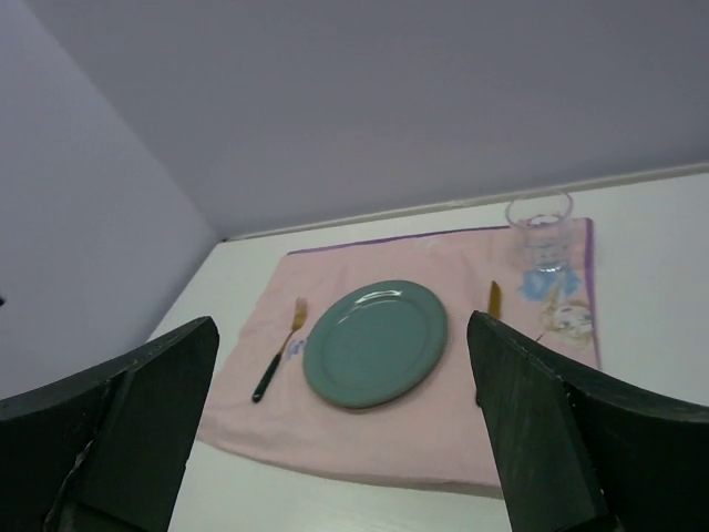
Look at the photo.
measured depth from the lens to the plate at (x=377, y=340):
62.5 centimetres.
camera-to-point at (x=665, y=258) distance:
53.6 centimetres.
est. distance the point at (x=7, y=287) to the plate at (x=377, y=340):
63.1 centimetres.
